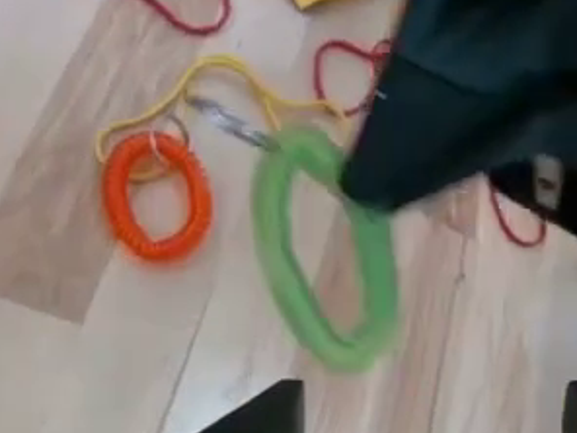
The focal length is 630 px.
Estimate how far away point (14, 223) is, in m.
0.246
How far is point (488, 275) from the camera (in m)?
0.352
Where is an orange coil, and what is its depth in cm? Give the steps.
Pixel: (168, 248)
Endpoints: (157, 133), (157, 260)
Size in the image = 260 - 133 = 127 px
Actual size ≈ 5.5 cm
Distance from the camera = focal length · actual size / size in the image = 630 · 5.5 / 127 = 27.3 cm
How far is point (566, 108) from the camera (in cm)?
16.8
